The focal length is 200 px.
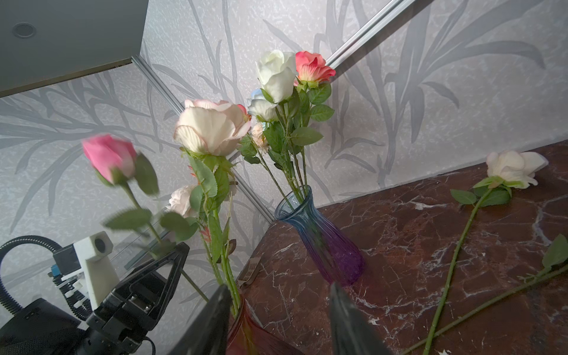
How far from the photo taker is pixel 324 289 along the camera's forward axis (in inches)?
19.51

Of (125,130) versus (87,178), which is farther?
(125,130)

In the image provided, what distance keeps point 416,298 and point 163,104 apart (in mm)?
1076

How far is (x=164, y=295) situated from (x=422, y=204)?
0.558 m

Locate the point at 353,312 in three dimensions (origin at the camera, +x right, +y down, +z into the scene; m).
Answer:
(0.028, 0.046, 0.073)

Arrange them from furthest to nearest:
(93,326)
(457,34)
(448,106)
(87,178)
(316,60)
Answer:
(87,178), (448,106), (457,34), (316,60), (93,326)

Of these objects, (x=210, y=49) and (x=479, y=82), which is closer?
(x=479, y=82)

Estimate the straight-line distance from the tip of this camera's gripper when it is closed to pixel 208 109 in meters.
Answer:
0.156

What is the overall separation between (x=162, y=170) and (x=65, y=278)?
65.1 centimetres

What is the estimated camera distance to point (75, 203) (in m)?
0.646

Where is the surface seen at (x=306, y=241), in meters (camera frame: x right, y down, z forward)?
(0.067, 0.132, 0.448)

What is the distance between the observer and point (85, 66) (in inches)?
29.88

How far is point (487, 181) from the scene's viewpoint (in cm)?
39.5

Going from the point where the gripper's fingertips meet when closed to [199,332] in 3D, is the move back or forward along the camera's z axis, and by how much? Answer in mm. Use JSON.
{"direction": "back", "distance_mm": 29}

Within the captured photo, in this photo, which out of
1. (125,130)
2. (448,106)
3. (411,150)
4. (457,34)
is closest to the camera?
(457,34)

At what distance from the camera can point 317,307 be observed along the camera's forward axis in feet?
1.540

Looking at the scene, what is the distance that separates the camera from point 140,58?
880 millimetres

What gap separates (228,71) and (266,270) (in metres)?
0.689

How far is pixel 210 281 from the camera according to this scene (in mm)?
833

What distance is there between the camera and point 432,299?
1.089ft

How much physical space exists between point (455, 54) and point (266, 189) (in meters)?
0.768

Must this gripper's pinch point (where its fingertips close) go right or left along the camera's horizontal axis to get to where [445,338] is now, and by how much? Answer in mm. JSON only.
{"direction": "right", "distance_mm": 245}

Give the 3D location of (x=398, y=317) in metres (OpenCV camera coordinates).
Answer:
(0.211, 0.224, 0.346)

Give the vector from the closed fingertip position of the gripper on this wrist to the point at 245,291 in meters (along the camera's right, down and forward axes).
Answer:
(-0.112, 0.330, 0.628)

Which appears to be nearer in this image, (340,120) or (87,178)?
(340,120)

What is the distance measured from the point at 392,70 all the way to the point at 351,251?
42.0cm

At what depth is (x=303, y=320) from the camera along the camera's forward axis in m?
0.470
